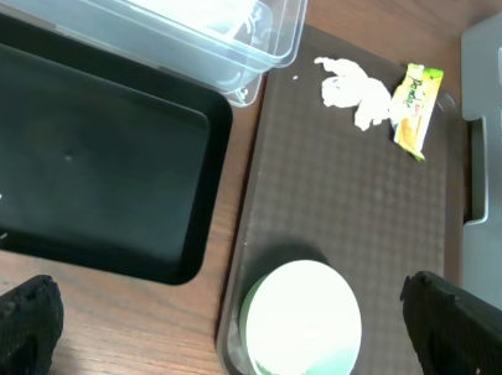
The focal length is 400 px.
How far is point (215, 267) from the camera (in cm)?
39.2
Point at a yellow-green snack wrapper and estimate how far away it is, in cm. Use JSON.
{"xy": [418, 90], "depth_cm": 52.0}
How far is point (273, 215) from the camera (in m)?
0.425
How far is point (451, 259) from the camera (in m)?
0.503
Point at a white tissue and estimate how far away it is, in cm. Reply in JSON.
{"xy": [352, 89], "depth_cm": 49.6}
